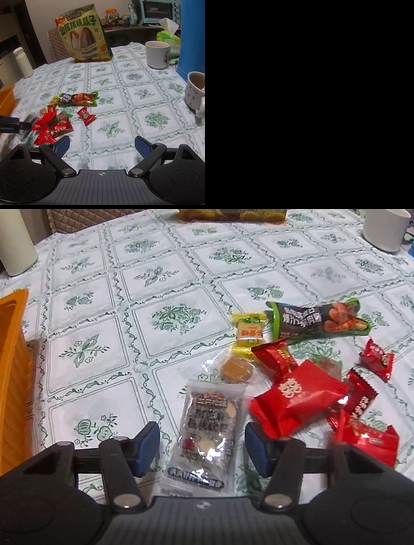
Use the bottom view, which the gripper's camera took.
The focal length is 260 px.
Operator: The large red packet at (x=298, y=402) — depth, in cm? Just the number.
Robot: 16.5
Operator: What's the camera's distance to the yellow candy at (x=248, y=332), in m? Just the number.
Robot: 0.221
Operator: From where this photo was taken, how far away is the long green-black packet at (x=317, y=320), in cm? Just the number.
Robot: 21.6
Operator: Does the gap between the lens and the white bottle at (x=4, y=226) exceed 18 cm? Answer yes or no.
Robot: Yes.
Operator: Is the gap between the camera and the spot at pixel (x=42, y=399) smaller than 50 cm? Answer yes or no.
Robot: Yes.
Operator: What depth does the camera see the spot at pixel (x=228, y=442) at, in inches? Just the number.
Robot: 6.3
